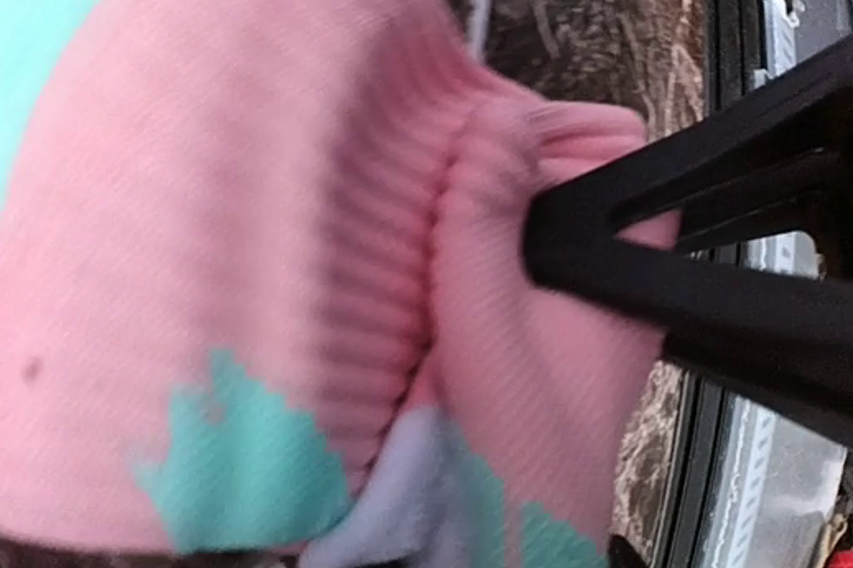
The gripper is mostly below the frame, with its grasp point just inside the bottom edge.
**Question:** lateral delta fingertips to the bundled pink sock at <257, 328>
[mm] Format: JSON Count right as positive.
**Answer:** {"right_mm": -30}

